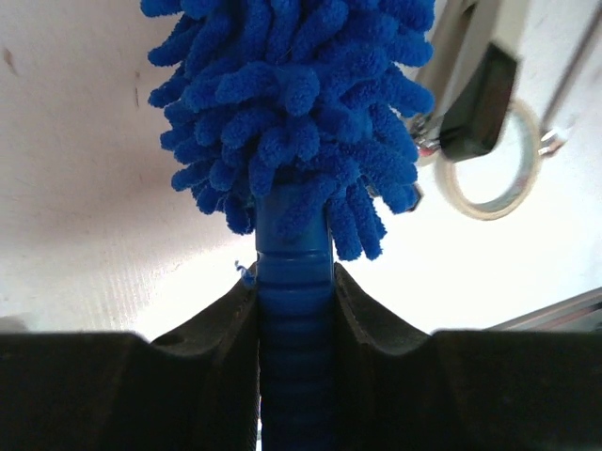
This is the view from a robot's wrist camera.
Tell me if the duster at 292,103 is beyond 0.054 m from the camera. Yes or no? Yes
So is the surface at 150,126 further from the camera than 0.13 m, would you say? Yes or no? Yes
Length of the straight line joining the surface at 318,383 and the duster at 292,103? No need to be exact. 0.08 m
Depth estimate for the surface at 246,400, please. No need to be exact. 0.09 m
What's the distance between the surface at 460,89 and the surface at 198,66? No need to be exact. 0.16 m
